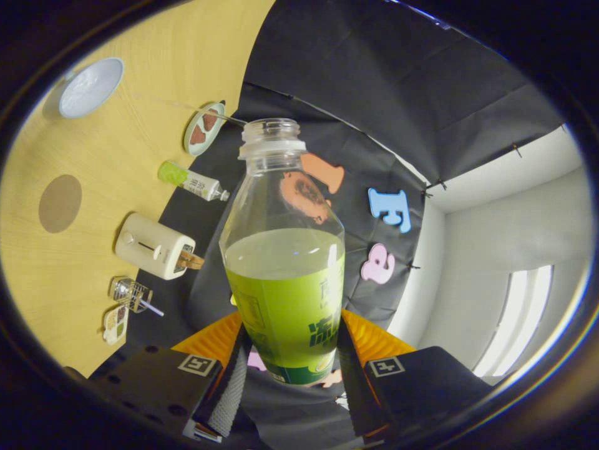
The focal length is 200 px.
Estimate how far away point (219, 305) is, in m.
0.70
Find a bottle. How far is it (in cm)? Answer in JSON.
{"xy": [281, 241], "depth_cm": 8.2}
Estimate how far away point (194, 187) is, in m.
0.49
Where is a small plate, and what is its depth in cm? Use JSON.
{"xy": [198, 147], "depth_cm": 60.1}
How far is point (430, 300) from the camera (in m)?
1.58
